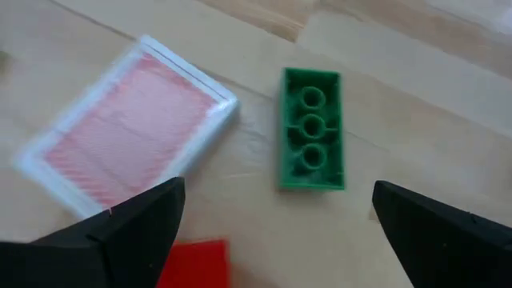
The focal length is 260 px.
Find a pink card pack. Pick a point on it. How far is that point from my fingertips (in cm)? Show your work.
Where the fingertips would meet: pixel (281, 189), depth ≈ 10.9 cm
Pink card pack: pixel (127, 148), depth ≈ 12.6 cm
Ahead = object depth - fingertip depth = 12.6 - 10.9 = 1.7 cm
Right of the fingertips ≈ -7.3 cm
Down from the fingertips ≈ -1.7 cm
Distance = √(ahead² + right² + down²) = √(1.7² + (-7.3)² + (-1.7)²) = 7.7 cm
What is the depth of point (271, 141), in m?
0.154
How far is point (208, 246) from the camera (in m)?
0.135
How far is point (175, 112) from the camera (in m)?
0.133
